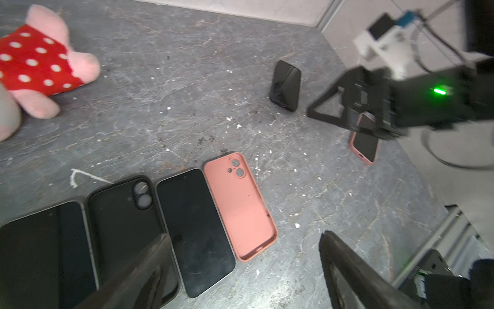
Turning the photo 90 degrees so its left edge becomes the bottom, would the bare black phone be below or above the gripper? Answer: Below
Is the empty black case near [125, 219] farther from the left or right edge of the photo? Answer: Right
